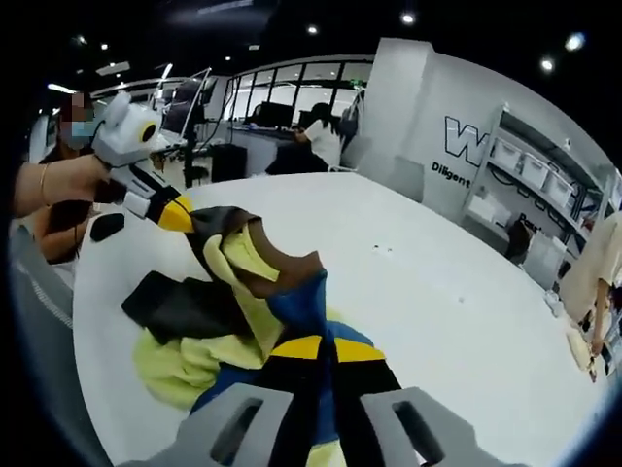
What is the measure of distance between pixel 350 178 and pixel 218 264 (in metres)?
0.87

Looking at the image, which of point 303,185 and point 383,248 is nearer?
point 383,248

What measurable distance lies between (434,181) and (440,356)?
2462 millimetres

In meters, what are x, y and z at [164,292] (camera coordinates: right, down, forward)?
(-0.212, 0.065, 0.209)

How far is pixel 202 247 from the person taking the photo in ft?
0.58

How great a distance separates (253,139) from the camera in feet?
6.72

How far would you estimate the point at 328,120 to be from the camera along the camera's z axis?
173.3 centimetres

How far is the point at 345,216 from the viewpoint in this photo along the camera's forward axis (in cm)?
54.3

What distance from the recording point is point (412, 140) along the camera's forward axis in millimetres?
2137

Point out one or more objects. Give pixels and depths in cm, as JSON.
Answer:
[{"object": "table", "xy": [457, 302], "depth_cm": 34.0}, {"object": "garment", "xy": [248, 292], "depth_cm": 15.7}]

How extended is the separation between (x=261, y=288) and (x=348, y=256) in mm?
257

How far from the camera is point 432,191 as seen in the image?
7.269 feet

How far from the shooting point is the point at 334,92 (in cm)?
295.1

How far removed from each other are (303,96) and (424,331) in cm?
443.4

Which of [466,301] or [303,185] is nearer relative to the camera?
[466,301]

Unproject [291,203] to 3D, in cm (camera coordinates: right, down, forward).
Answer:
(-8.4, -10.6, 53.2)

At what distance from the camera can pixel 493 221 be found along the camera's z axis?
57.46 inches

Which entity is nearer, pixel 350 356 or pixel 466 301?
pixel 350 356
